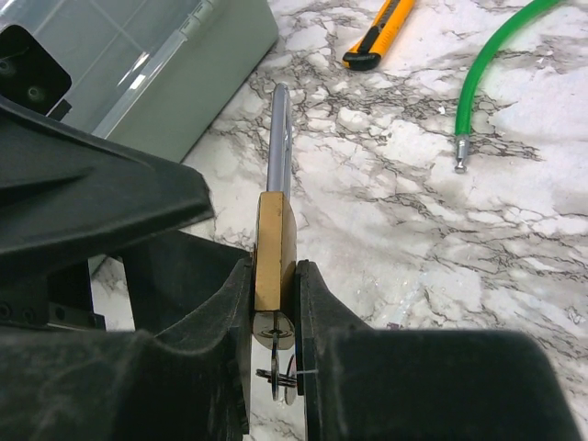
Query: Would you say the point at column 222, row 95 lies more than 0.6 meters from where the camera is? Return a boolean.
Result: false
Query: How much farther away does the point at column 438, row 325 sit than the point at column 52, row 140? Round it.
Result: approx. 0.15 meters
Query: Depth estimate for the point at column 150, row 35, please. Round it.
Result: approx. 0.34 meters
